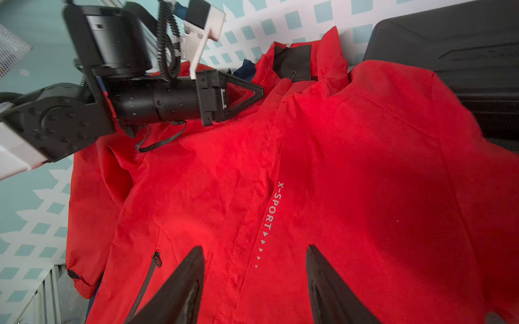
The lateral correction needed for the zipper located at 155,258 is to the left.
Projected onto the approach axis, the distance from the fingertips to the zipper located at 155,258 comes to 13.8 centimetres.
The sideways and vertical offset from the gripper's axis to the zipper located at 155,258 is 16.9 centimetres to the left and 19.1 centimetres down.
